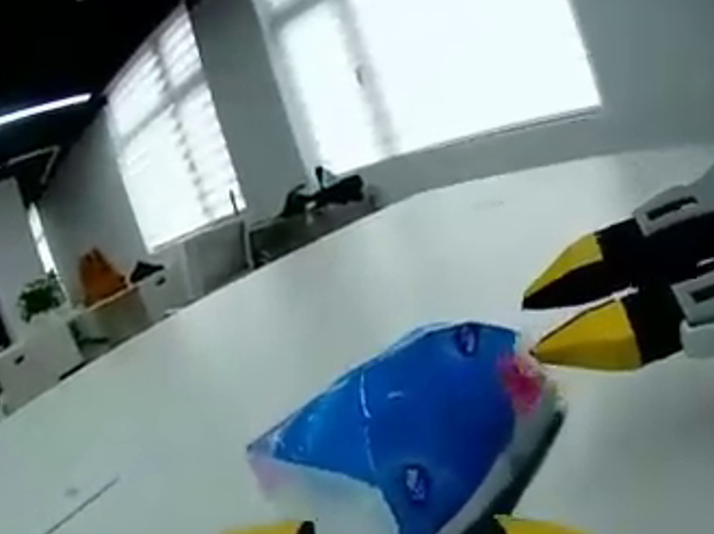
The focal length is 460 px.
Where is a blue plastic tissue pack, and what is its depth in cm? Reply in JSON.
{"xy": [399, 461], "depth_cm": 16.1}
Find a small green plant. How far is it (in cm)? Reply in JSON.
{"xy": [42, 295], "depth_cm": 270.8}
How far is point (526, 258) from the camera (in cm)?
52.9
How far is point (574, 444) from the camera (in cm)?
21.3
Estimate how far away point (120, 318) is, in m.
2.705
